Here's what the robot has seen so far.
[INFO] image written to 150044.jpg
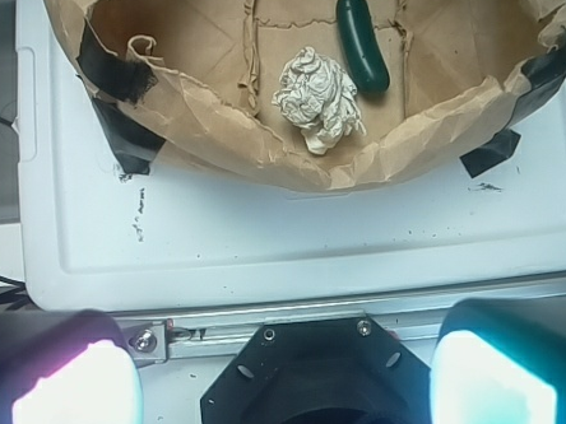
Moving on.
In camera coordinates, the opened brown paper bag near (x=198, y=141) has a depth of 6.6 inches.
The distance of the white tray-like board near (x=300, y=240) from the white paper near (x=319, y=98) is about 3.7 inches.
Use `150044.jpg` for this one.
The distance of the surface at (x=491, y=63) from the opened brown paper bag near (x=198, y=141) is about 8.6 inches.
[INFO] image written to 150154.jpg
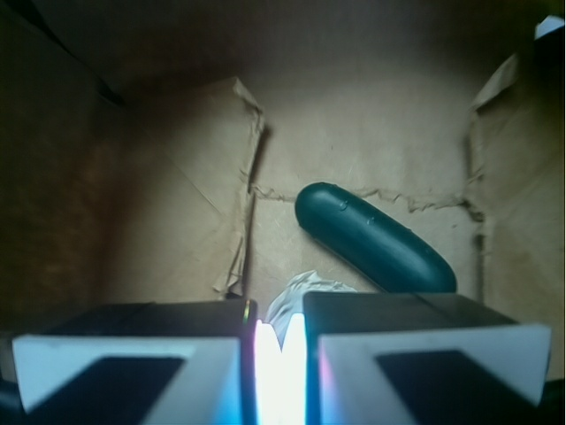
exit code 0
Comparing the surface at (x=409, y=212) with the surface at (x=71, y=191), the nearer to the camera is the surface at (x=409, y=212).
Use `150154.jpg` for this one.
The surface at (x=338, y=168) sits 5.6 inches from the camera.
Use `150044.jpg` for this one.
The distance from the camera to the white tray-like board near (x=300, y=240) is 11.1 inches.
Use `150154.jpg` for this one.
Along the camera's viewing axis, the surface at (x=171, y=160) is 6.3 inches out.
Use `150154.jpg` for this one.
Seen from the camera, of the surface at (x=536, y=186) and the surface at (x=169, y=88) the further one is the surface at (x=169, y=88).
